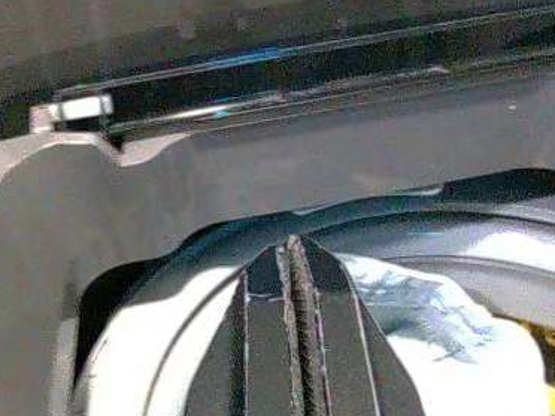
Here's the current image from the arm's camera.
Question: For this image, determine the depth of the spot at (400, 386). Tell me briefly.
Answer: Somewhere near 8 cm.

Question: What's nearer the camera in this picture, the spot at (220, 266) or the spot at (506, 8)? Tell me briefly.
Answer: The closer one is the spot at (506, 8).

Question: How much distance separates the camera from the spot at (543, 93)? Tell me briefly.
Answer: Somewhere near 38 cm.

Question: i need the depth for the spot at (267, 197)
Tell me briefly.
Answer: I'd estimate 38 cm.

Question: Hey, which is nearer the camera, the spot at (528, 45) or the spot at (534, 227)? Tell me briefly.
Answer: That would be the spot at (528, 45).

